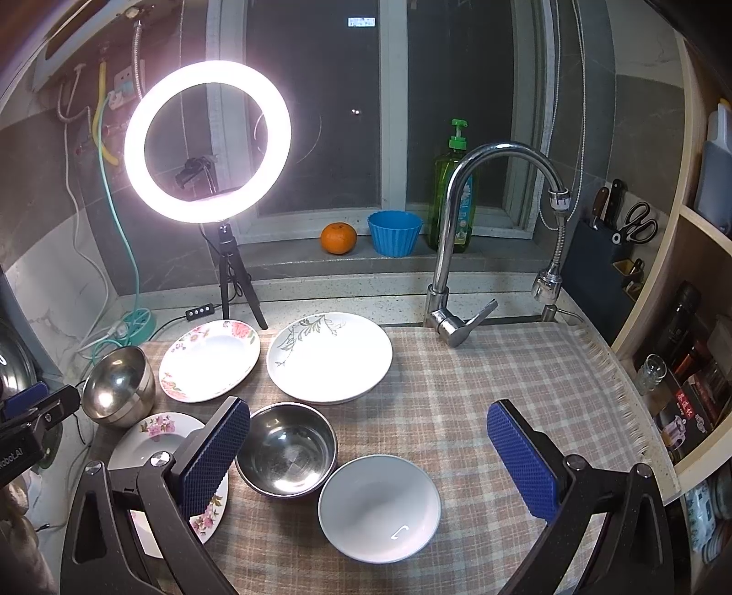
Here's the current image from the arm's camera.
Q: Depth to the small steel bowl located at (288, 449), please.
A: Depth: 11.8 in.
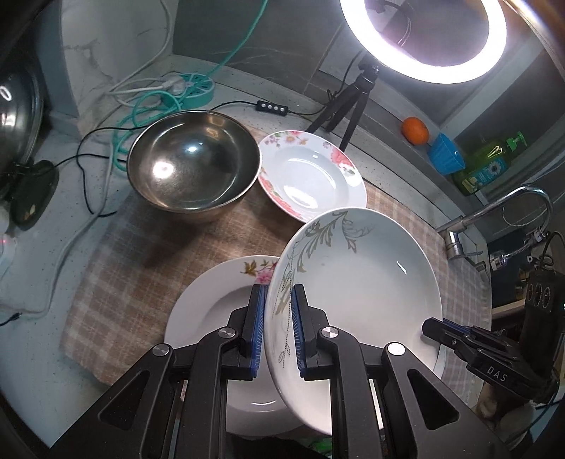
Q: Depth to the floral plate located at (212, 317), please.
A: Depth: 8.0 in.
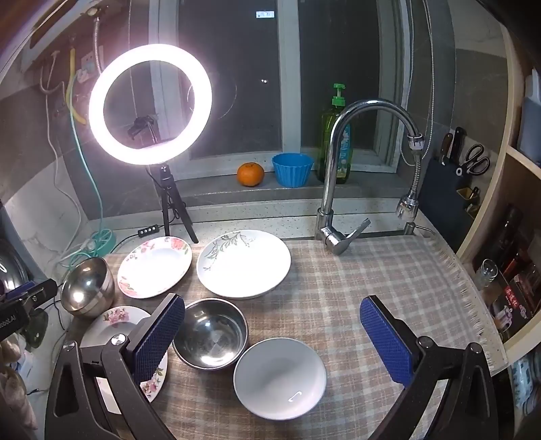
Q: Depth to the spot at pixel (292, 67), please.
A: Depth: 17.4 in.
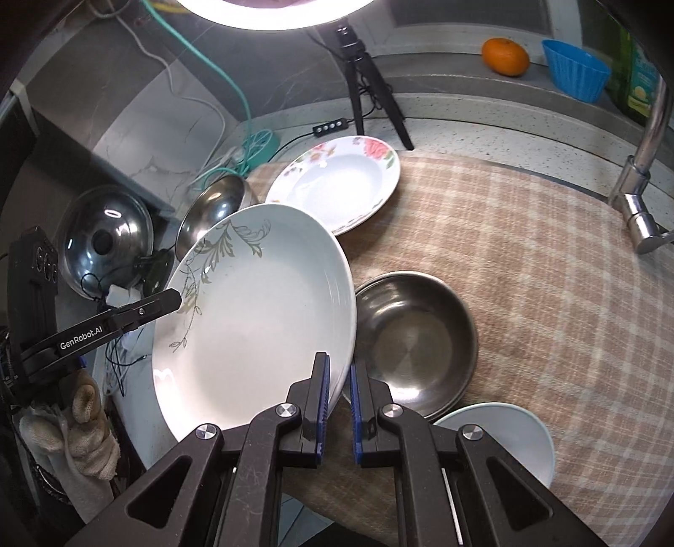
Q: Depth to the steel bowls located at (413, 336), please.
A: Depth: 8.3 in.
